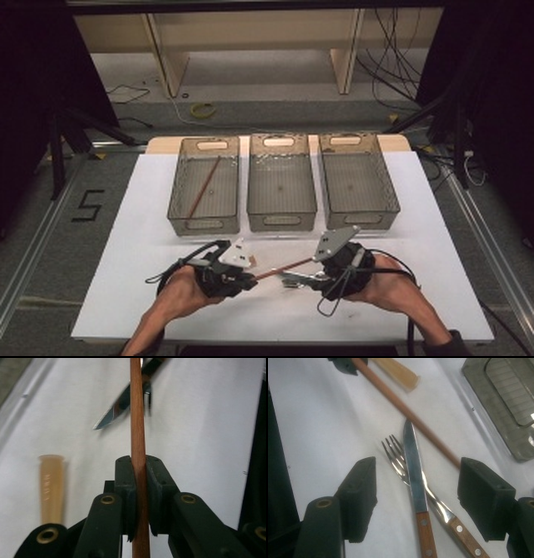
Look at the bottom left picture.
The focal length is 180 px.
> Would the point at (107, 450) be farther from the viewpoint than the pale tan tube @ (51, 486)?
Yes
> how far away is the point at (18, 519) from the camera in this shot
142 millimetres, roughly.
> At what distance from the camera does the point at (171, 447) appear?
Looks like 170 millimetres.
